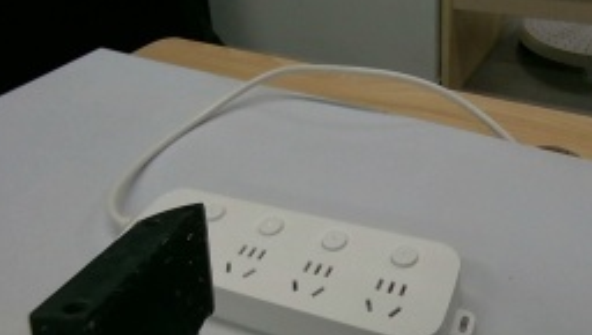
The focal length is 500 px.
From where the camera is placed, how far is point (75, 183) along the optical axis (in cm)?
43.3

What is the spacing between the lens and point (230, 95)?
1.616 feet

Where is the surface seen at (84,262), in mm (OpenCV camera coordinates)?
(-138, 63, 353)

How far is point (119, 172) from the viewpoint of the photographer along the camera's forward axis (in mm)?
436

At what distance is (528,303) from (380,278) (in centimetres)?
8.7

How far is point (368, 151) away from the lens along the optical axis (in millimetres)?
405

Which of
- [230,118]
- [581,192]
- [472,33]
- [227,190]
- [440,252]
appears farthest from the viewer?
[472,33]

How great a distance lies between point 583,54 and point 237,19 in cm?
118.0

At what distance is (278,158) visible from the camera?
417mm

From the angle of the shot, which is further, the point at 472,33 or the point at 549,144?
the point at 472,33

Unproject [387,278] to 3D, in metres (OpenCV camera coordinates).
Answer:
(0.047, 0.057, 0.254)

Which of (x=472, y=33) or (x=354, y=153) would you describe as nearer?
(x=354, y=153)

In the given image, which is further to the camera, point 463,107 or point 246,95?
point 246,95

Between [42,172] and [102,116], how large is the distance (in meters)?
0.09

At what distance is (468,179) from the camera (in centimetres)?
35.7

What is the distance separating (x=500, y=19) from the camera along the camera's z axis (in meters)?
1.90

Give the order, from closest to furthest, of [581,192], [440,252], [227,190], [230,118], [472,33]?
1. [440,252]
2. [581,192]
3. [227,190]
4. [230,118]
5. [472,33]

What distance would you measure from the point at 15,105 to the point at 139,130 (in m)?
0.18

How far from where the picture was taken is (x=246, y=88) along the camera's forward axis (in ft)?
1.62

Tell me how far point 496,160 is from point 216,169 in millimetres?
221

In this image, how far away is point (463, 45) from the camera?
158.3cm

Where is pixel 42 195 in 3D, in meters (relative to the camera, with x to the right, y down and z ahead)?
(-0.196, 0.023, 0.426)

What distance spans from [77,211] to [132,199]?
40mm
